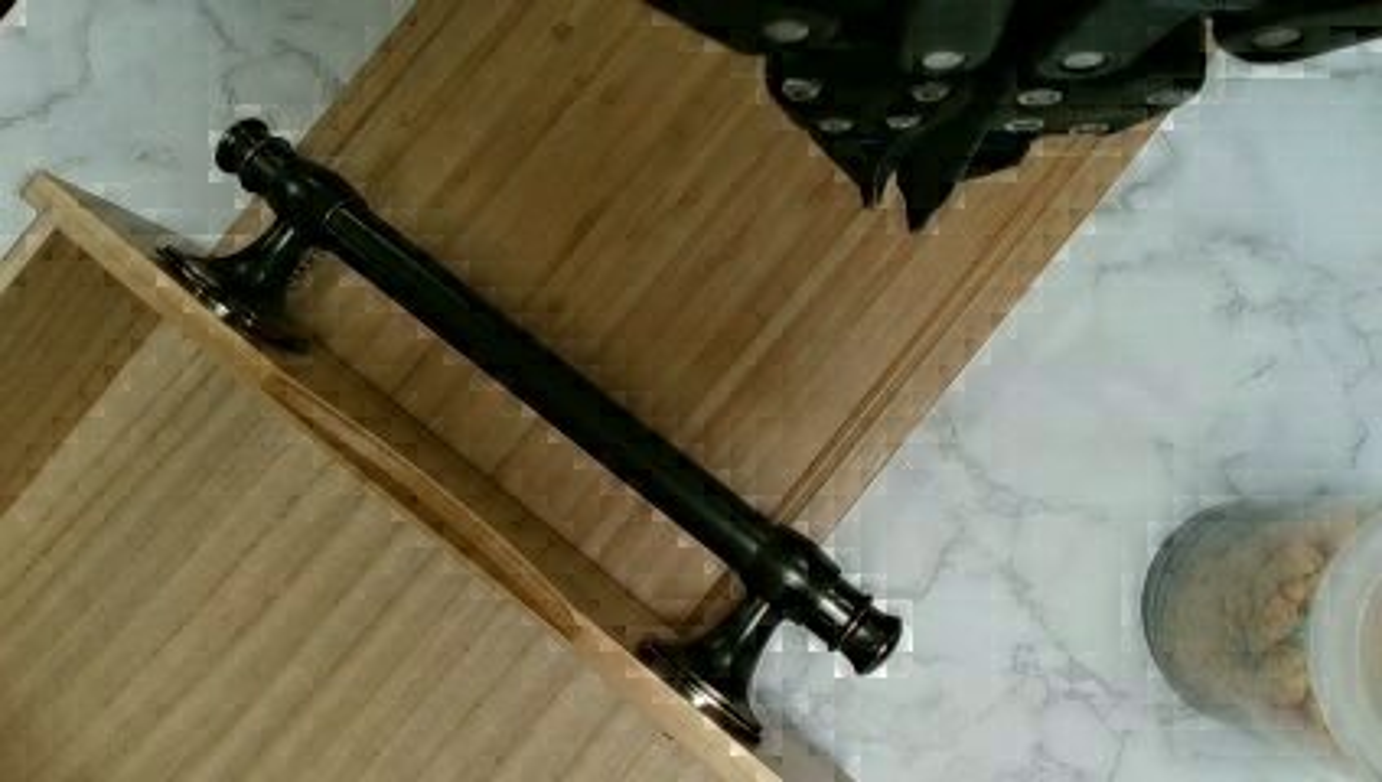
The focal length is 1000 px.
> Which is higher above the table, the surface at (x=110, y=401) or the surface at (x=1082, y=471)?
the surface at (x=110, y=401)
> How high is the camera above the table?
45 cm
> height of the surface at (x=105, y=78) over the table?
0 cm
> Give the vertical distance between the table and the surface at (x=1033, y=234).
2 cm
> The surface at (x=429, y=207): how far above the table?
2 cm
